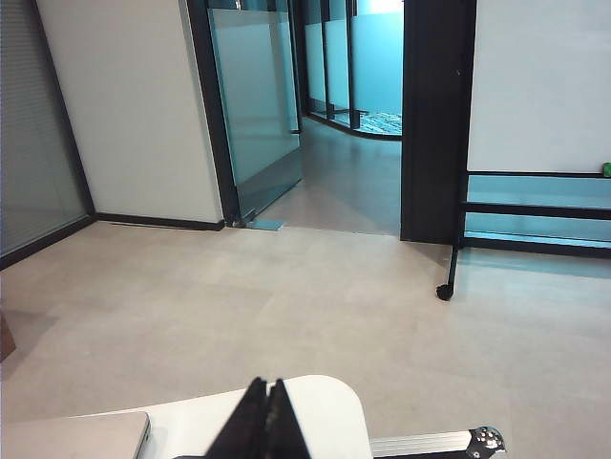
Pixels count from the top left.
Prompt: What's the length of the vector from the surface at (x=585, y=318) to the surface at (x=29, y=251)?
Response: ~282.3 cm

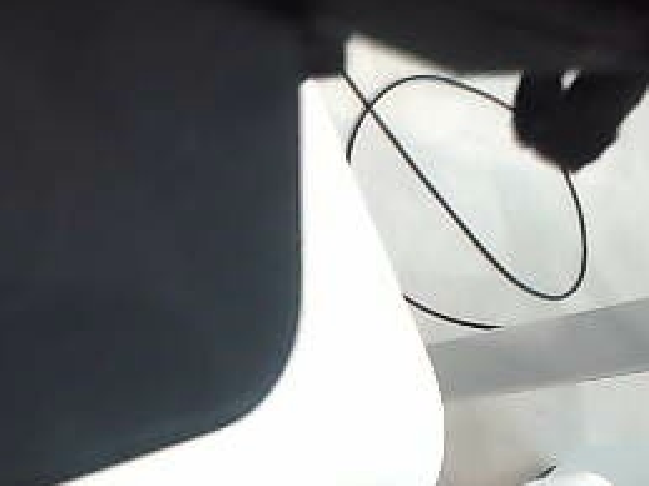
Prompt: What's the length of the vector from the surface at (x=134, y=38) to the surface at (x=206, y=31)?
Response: ~0.9 cm

